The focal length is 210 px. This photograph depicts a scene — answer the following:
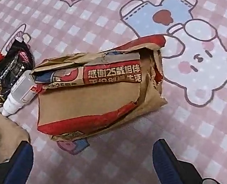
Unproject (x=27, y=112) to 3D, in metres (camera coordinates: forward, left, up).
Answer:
(0.214, 0.092, -0.022)

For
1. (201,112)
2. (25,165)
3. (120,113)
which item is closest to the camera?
(25,165)

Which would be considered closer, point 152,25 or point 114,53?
point 114,53

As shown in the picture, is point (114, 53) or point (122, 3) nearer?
point (114, 53)

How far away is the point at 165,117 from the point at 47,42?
0.518ft

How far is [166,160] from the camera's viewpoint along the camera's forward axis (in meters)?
0.099

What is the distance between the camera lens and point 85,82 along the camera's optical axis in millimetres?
157

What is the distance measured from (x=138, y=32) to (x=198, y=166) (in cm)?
14.1

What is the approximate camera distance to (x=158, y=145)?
11.3 centimetres

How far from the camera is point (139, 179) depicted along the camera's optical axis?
0.166 metres

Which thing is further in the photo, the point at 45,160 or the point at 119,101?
the point at 45,160

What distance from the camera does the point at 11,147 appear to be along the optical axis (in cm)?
18.5

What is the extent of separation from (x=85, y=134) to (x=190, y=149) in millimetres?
89

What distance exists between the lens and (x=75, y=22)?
23.5cm

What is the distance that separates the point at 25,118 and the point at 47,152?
46 millimetres

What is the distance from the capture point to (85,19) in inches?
9.14

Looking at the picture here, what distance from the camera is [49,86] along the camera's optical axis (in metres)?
0.162

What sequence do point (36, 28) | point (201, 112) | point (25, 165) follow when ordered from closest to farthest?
point (25, 165) → point (201, 112) → point (36, 28)

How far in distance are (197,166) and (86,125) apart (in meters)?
0.097

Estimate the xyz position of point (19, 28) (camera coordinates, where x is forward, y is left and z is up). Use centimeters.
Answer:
(25.9, 12.7, 8.7)

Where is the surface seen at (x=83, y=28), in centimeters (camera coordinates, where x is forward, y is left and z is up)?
(22.9, 3.2, 7.2)

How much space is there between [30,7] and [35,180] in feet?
0.756

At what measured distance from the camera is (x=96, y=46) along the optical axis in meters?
0.217
